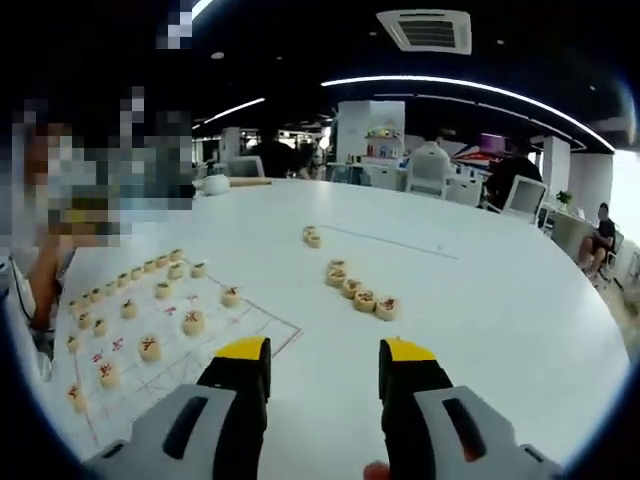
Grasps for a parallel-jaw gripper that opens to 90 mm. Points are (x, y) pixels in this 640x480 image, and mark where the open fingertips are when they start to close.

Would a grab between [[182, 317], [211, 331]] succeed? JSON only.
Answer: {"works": true}

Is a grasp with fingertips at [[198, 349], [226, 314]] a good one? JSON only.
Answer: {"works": false, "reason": "misses"}

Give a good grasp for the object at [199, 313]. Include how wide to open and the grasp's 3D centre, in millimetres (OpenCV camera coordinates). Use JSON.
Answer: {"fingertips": [[177, 317], [217, 332]], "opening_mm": 60, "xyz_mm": [-136, 88, 182]}

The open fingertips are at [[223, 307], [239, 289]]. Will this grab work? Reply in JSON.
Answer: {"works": true}

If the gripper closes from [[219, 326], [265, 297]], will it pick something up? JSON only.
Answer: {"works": false, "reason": "misses"}

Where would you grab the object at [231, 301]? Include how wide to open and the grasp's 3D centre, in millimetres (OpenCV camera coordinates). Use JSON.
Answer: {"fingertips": [[213, 303], [248, 294]], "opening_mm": 45, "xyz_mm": [-110, 68, 227]}

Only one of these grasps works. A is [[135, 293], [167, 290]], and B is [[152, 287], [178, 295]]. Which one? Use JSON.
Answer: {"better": "B", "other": "finger_hits_object"}

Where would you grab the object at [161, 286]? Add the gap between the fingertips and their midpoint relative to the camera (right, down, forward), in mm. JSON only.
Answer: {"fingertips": [[148, 298], [181, 285]], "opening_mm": 57, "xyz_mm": [-218, 68, 223]}

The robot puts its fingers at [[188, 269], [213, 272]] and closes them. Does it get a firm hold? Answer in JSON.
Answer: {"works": true}

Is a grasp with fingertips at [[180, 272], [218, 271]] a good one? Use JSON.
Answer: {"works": false, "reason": "blocked"}

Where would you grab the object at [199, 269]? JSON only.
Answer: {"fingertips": [[184, 276], [213, 267]]}

